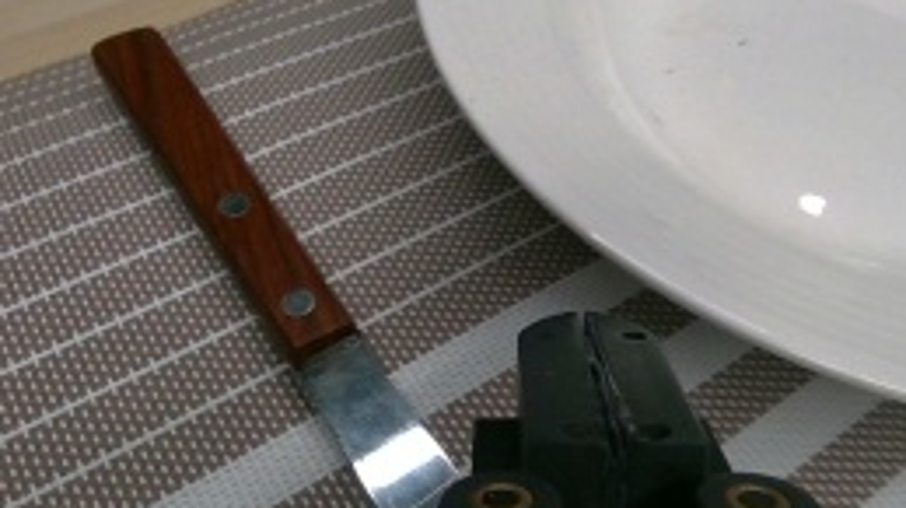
- Set the gripper width for the knife handle: how wide is it? Roughly is fine. Answer in a sentence.
- The physical width of the knife handle comes out to 14 mm.
- In the actual world, the knife handle at [141, 68] is how far from the knife blade at [397, 460]? Roughly is fine. Answer in a sentence.
- The real-world distance between the knife handle at [141, 68] and the knife blade at [397, 460] is approximately 107 mm.
- Is the striped placemat nearer to the camera than the white plate, or the other way round? Answer in a sentence.
- When the white plate and the striped placemat are compared by distance to the camera, the closer is the striped placemat.
